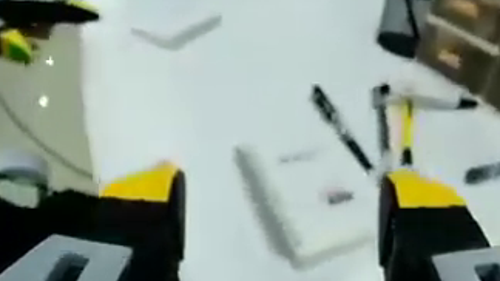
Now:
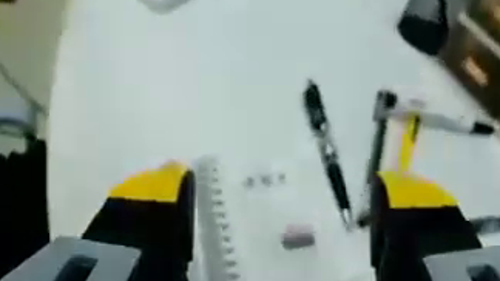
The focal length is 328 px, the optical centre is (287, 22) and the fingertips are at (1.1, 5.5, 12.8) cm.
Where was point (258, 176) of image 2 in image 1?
[289, 155]
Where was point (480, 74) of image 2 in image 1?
[454, 59]
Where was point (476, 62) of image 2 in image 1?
[448, 50]
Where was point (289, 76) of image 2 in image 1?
[294, 84]
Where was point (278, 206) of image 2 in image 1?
[312, 175]
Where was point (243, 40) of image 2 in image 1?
[248, 63]
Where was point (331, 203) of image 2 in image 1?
[356, 167]
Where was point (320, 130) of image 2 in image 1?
[332, 119]
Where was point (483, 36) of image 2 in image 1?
[450, 27]
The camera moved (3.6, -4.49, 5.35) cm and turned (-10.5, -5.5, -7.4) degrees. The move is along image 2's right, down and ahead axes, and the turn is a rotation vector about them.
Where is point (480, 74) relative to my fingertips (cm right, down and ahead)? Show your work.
Match in image 1: (454, 59)
Lens distortion: noticeable, but triangulation still works here
Corrected for the turn = (454, 59) rotated by (10.5, 5.5, 7.4) degrees = (491, 23)
Shift in y = 23 - 74 = -51 px
Pixels from centre = 23 - 22 = 1 px
Depth = (focal length · move down - pixels from centre · move ahead) / shift = (328 · (-4.49) - 1 · 5.35) / (-51) = (-1472.72 - 5.35) / (-51) = -1478.07 / (-51) = 29.0 cm
Right of the camera ≈ 19.7 cm
Down from the camera ≈ 5.3 cm
From the fingertips = (right, down, depth) - fingertips = (19.7, 5.3, 29.0) - (1.1, 5.5, 12.8) = (18.6, -0.2, 16.2) cm
Would the fingertips close on that exact spot? no
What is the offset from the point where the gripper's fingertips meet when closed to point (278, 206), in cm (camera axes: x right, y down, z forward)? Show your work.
Match in image 1: (312, 175)
Lens distortion: too large to triangulate
Depth by eye ≈ 18.9 cm
Right of the camera ≈ -0.6 cm
Down from the camera ≈ 11.9 cm
From the fingertips = (right, down, depth) - fingertips = (-0.6, 11.9, 18.9) - (1.1, 5.5, 12.8) = (-1.7, 6.4, 6.1) cm
Would the fingertips close on that exact spot? no
